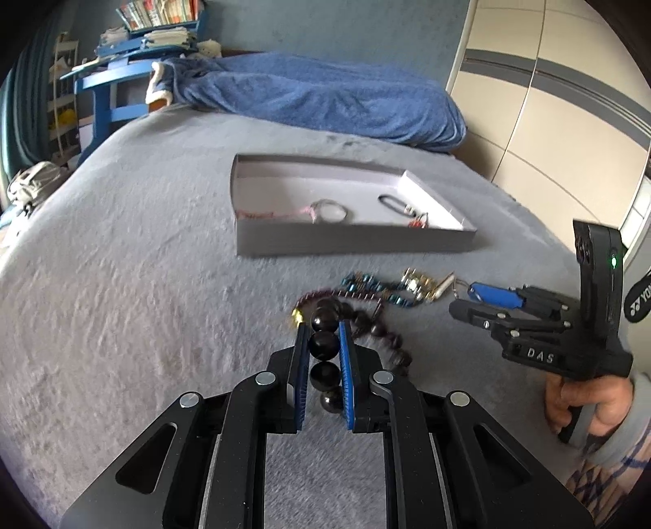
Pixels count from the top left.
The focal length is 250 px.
Q: From where this photo was taken, how far away is the blue blanket near column 326, row 98? Tell me briefly.
A: Estimated at 809 millimeters.
Q: From where this photo was taken, how far away is the point at column 267, row 116? Tell me briefly.
A: Estimated at 792 millimeters.
Q: From where this photo was taken, how far away is the point at column 139, row 119? Tell me briefly.
A: Estimated at 446 millimeters.
Q: From where this photo was taken, how far away is the point at column 172, row 283? Tell me briefly.
A: Estimated at 166 millimeters.
Q: From where this photo was taken, how far away is the point at column 299, row 81? Tell me briefly.
A: Estimated at 795 millimeters.
Q: From where this photo was taken, how far away is the point at column 267, row 138? Tell me briefly.
A: Estimated at 526 millimeters.
